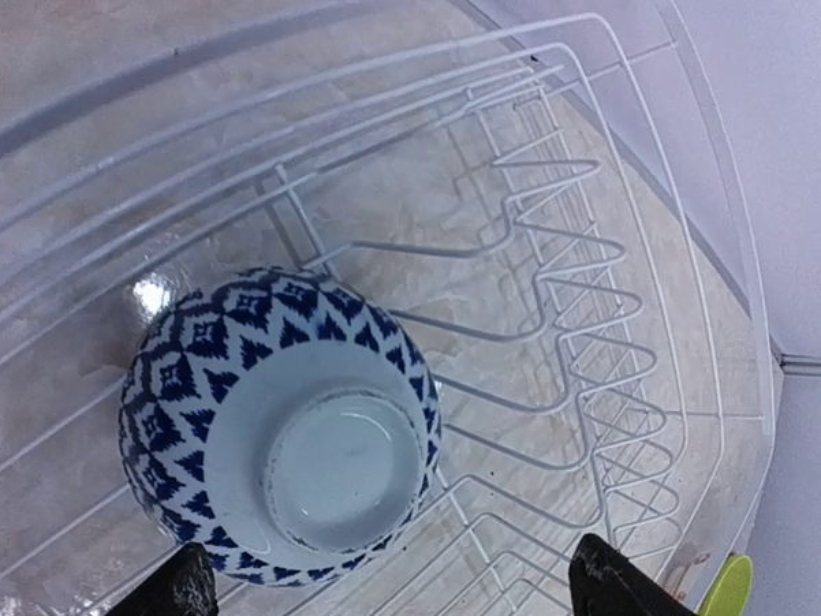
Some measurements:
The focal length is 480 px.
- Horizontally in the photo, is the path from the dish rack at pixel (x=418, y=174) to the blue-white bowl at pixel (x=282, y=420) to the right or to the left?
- left
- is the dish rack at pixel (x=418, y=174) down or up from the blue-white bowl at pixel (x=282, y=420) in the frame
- up
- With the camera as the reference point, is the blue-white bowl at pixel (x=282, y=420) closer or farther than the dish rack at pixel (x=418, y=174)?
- closer
